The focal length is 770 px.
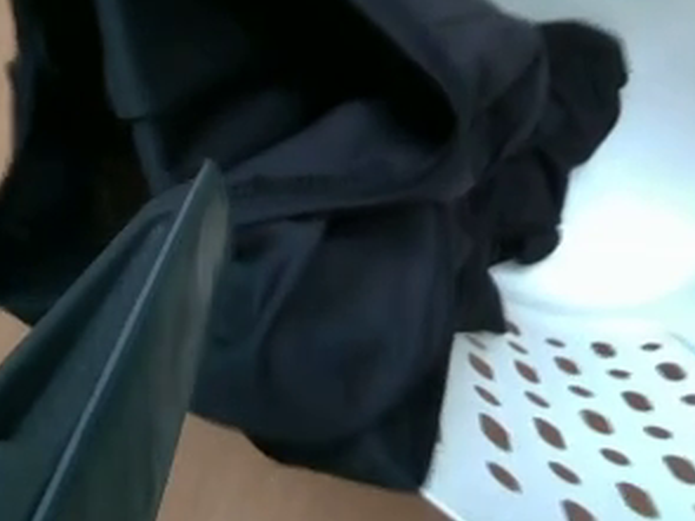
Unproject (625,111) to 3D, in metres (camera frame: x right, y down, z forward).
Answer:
(0.173, -0.092, 0.453)

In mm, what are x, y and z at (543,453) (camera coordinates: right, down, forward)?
(77, 76, 294)

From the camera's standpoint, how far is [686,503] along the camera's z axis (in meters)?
0.292

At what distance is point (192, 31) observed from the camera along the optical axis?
0.196m

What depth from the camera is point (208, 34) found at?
19.8 centimetres

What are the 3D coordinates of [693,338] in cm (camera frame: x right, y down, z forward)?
(20.4, 4.6, 42.9)

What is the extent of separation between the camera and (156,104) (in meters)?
0.194

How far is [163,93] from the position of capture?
195mm

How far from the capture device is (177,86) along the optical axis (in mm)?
196

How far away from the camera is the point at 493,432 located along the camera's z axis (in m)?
0.288

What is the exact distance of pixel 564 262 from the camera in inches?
18.65

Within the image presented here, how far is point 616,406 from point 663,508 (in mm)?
79

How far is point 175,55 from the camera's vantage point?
195 millimetres
